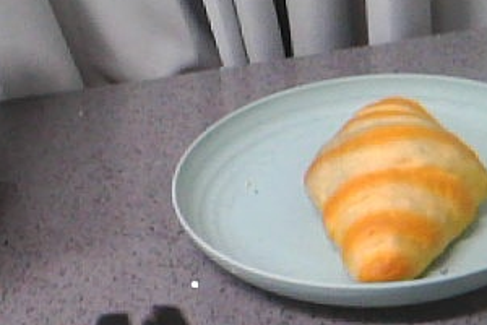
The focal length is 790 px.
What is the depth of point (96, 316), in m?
0.389
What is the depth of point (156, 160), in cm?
51.4
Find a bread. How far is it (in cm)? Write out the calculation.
Pixel: (395, 182)
Edges: (337, 245), (449, 132)
Apparent span = √((449 - 337)² + (245 - 132)²) = 159 px
Real span ≈ 7.5 cm
Distance = focal length × real span / apparent span = 790 × 7.5 / 159 = 37.3 cm
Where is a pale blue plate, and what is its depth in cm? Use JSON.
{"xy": [244, 207], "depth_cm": 43.9}
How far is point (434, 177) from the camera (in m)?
0.360
